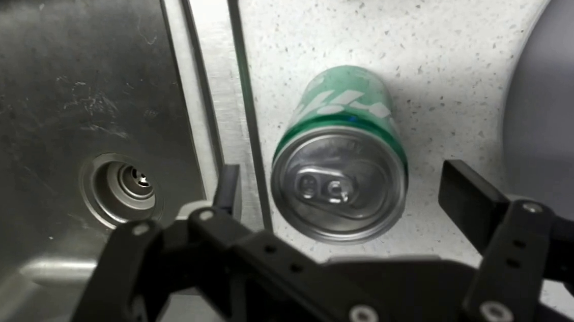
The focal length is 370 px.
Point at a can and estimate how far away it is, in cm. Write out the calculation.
Pixel: (339, 181)
Opposite edges: (276, 148), (406, 160)
Apparent span = √((406 - 276)² + (160 - 148)²) = 131 px
True span ≈ 5.1 cm
Distance from the camera = focal length × true span / apparent span = 370 × 5.1 / 131 = 14.4 cm
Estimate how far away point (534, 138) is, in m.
0.219
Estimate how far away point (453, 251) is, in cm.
26.5
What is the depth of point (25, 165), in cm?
48.5
